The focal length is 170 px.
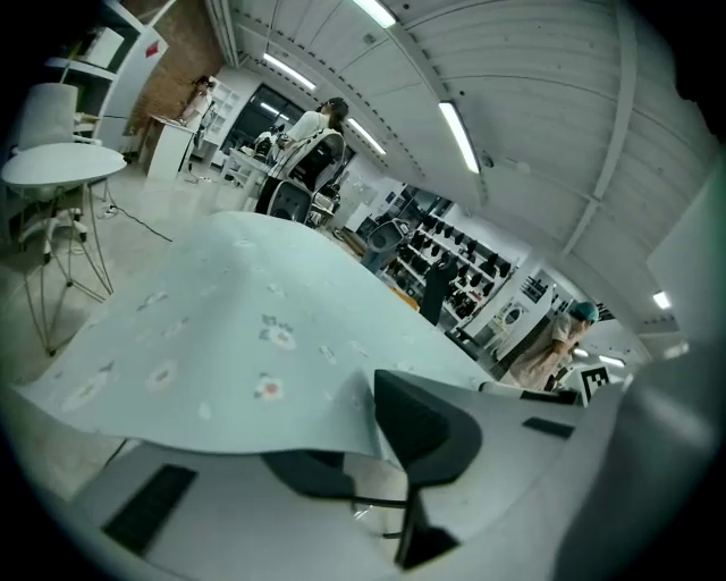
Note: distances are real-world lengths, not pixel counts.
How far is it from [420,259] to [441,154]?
7.218 feet

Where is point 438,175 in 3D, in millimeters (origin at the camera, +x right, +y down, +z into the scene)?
(1831, -2770, 3514)

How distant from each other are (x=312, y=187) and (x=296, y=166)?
0.196 metres

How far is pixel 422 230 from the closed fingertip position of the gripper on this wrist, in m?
3.791

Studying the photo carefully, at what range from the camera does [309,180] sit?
1121mm

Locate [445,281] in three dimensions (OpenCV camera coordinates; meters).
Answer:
(0.652, -0.053, 1.279)

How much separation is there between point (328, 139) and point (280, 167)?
368mm

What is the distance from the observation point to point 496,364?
12.298 ft

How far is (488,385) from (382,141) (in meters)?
5.016

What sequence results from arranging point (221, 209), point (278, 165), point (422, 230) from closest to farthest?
1. point (278, 165)
2. point (221, 209)
3. point (422, 230)

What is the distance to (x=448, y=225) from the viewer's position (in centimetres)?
302.9

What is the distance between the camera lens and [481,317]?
279.2cm

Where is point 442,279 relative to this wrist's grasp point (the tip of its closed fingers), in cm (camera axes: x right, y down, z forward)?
(59.8, -12.2, 111.6)

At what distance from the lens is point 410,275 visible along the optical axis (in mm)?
3672

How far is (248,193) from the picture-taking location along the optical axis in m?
1.092

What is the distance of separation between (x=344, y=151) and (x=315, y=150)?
20.2cm

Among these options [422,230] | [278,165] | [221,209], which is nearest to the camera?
[278,165]

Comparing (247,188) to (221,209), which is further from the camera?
(221,209)

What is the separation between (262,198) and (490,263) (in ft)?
10.465

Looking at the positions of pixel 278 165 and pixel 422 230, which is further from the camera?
pixel 422 230

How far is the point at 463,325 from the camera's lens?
2.683 m

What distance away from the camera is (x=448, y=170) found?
119.25 inches

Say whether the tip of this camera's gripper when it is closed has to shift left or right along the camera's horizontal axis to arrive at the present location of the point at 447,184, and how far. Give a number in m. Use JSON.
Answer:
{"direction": "right", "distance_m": 2.085}

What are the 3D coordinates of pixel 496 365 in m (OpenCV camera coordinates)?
(3.603, 2.101, 3.699)

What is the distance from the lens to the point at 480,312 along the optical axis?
9.158ft
